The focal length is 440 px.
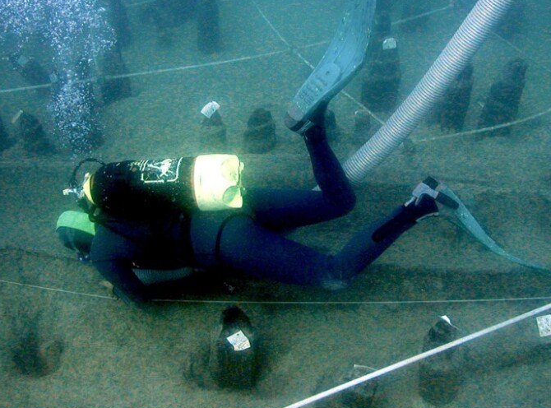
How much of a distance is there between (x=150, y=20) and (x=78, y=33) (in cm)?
260

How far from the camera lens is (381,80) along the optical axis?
19.9 feet

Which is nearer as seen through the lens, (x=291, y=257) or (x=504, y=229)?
(x=291, y=257)

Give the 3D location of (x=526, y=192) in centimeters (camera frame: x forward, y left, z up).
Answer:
(431, -252, 12)

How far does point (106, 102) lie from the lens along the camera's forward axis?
7006mm

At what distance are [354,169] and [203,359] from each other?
7.29ft

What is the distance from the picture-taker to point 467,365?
3.22 metres

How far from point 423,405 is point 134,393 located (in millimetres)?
2141

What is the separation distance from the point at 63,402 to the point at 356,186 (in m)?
3.16

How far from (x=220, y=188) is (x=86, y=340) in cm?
197

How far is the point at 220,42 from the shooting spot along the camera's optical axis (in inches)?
337

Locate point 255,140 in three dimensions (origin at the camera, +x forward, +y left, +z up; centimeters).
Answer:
(521, 23, 76)

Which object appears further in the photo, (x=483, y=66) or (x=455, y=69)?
(x=483, y=66)

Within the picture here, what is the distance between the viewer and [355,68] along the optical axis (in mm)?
3065

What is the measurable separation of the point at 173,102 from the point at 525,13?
25.4ft

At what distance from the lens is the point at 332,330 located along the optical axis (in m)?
3.58

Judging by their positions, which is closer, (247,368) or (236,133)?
(247,368)

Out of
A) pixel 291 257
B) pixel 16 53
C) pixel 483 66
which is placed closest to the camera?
pixel 291 257

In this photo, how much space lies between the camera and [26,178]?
5.70 meters

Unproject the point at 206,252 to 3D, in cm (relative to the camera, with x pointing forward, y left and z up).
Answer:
(315, 48, -34)

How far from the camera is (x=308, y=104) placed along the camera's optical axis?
3.21 m

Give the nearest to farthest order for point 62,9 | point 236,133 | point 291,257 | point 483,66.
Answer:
point 291,257 < point 236,133 < point 483,66 < point 62,9

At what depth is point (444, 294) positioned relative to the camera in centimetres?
370
